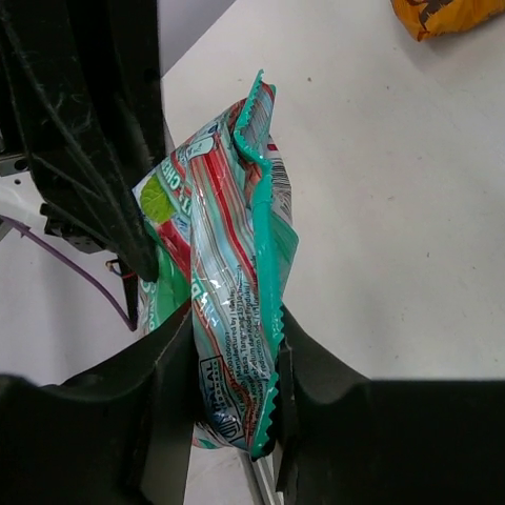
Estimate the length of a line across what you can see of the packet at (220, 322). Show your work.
Physical span ≈ 10.0 cm
Endpoints: (211, 122), (226, 444)
Span in pixels = √((226 − 211)² + (444 − 122)²) = 322 px
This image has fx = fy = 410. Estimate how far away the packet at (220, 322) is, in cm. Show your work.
Distance = focal length × physical span ÷ span in pixels = 410 × 10.0 ÷ 322 = 12.7 cm
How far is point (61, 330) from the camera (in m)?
0.655
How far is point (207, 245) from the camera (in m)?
0.118
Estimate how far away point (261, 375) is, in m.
0.104
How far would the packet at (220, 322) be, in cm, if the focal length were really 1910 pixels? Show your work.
Distance = focal length × physical span ÷ span in pixels = 1910 × 10.0 ÷ 322 = 59.3 cm
